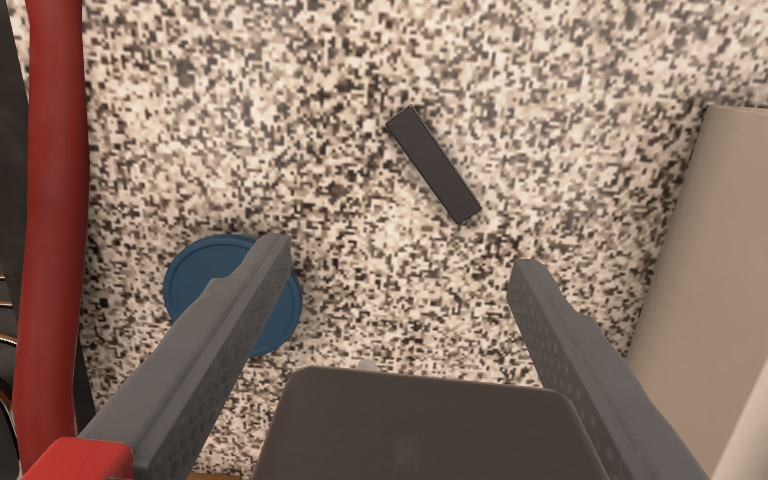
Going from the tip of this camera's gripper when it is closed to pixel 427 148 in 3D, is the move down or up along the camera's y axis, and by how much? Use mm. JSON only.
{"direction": "up", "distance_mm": 80}

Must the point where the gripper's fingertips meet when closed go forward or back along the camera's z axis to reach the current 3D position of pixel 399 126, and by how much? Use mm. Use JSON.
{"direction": "forward", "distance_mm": 174}

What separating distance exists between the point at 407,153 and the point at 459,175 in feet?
0.154

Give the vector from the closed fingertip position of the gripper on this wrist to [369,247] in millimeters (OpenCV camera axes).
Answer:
(-19, -3, 227)

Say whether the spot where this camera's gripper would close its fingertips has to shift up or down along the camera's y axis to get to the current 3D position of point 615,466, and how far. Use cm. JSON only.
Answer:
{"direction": "down", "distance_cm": 3.3}

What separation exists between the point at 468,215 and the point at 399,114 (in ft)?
0.318

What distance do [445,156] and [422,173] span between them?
0.86 inches

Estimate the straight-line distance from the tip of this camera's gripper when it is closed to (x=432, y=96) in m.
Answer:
0.217

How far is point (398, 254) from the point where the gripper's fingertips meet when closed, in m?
0.229

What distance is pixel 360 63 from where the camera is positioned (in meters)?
0.339

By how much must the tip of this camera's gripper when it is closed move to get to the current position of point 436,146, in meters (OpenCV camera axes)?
(0.034, -0.081, 0.179)

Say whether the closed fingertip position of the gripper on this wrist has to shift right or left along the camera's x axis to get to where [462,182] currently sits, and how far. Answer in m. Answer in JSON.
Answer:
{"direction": "right", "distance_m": 0.056}

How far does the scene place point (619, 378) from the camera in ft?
0.340

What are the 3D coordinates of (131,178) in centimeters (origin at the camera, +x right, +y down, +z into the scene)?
(-20.9, -5.1, 37.6)

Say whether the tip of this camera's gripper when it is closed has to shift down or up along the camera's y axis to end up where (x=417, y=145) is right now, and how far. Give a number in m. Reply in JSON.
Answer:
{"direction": "up", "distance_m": 0.082}

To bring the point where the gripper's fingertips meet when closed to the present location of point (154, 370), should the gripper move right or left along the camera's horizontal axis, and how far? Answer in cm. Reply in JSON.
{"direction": "left", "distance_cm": 5.2}

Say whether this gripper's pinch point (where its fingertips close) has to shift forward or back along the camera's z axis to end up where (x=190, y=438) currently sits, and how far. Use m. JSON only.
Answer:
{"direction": "back", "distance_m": 0.079}

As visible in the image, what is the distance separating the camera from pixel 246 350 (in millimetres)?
120

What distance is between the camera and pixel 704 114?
34.8cm

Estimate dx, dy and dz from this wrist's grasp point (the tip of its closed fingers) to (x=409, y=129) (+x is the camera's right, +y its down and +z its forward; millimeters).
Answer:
(13, -93, 175)
